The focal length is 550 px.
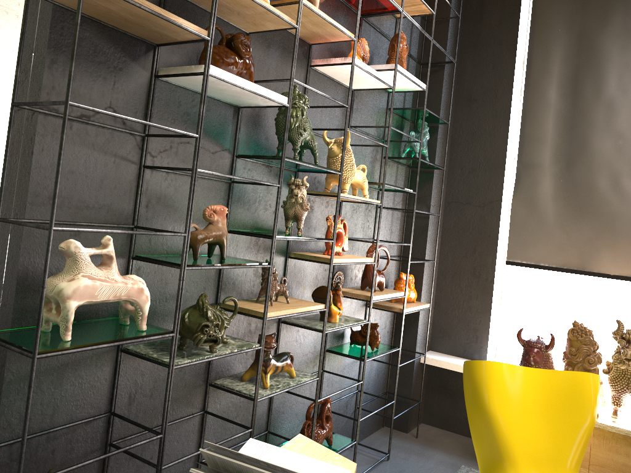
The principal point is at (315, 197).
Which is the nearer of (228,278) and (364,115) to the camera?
(228,278)

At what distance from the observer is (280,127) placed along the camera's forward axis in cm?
247

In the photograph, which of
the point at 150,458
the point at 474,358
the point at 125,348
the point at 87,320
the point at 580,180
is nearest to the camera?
the point at 87,320

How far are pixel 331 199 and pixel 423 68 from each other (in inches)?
63.0

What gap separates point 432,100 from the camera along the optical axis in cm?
410

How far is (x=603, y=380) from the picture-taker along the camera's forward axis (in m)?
3.85

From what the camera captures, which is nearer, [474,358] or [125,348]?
[125,348]

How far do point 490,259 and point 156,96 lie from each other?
2.90 meters

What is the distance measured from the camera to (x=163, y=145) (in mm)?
2078

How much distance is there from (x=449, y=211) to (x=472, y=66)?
1147mm

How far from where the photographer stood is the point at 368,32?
3.40 meters

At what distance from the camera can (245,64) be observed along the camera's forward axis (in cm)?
214

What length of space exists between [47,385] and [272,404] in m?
1.31

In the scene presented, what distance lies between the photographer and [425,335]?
4.14 m

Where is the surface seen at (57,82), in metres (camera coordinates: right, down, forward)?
(-0.80, -0.36, 1.70)

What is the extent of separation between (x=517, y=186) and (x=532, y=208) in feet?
0.63

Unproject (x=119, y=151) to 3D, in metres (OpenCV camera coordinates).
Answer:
(-0.69, -0.16, 1.91)

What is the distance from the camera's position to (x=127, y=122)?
193 cm

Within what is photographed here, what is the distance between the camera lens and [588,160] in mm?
3747

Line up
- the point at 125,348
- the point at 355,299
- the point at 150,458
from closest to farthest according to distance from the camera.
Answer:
the point at 125,348
the point at 150,458
the point at 355,299

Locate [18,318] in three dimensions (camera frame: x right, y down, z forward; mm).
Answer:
(-899, 367, 1651)

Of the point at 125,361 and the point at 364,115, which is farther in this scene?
the point at 364,115

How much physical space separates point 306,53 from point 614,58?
2.27 m
